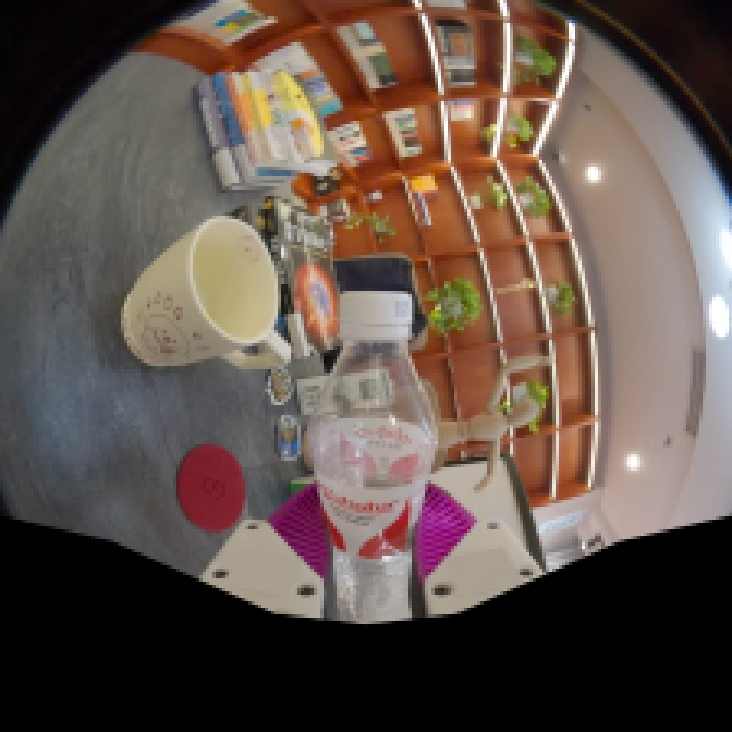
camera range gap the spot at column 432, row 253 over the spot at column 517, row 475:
1.06 m
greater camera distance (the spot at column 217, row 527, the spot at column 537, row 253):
the spot at column 537, row 253
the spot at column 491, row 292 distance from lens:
2.01 m
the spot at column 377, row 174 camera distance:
2.11 m
